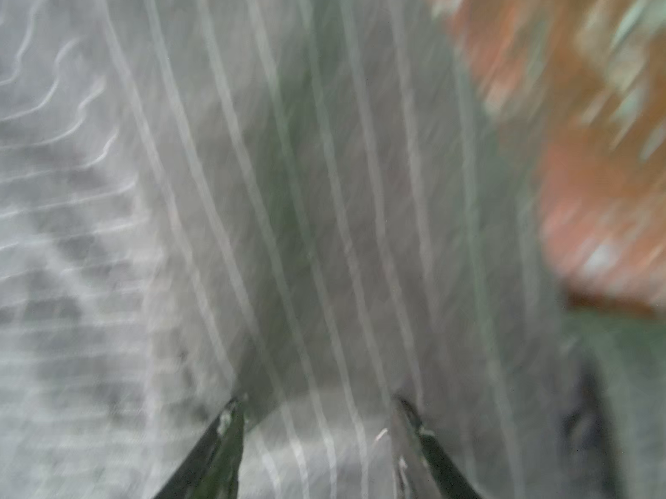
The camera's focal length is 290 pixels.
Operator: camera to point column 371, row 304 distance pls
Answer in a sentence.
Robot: Looking through the camera, point column 371, row 304 is about 9.4 cm away.
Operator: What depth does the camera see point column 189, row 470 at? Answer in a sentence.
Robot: The depth of point column 189, row 470 is 6.3 cm.
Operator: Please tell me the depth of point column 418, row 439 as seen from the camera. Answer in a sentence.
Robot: The estimated depth of point column 418, row 439 from the camera is 7.4 cm.
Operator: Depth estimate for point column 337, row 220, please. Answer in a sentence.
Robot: The range from the camera to point column 337, row 220 is 9.0 cm.
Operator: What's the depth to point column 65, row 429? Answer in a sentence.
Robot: The depth of point column 65, row 429 is 9.9 cm.
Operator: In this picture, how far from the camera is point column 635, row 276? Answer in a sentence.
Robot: The distance between the camera and point column 635, row 276 comes out to 7.9 cm.
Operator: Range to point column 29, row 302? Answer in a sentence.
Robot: From the viewpoint of this photo, point column 29, row 302 is 9.0 cm away.
